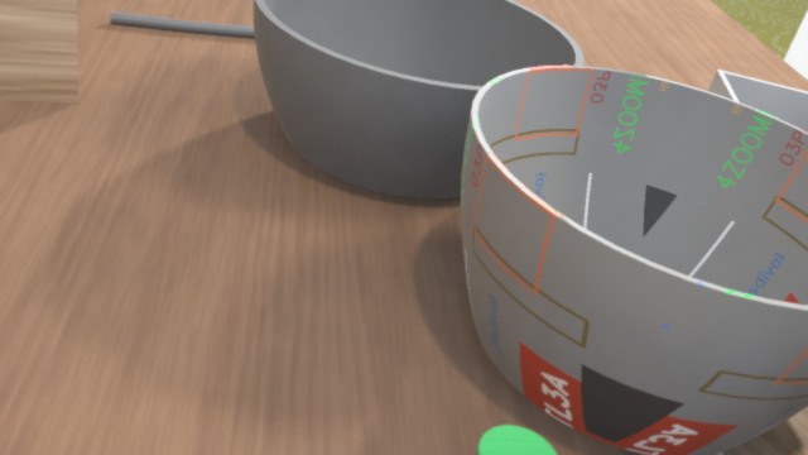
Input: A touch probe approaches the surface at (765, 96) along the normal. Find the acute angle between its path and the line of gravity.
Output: 90 degrees
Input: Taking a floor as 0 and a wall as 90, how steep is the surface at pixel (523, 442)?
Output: 0 degrees
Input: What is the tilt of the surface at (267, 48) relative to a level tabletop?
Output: 80 degrees
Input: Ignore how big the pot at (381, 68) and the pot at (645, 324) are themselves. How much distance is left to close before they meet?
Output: 0.8 cm
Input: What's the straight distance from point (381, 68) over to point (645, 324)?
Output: 15.1 cm
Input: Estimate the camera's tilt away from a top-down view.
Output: 58 degrees
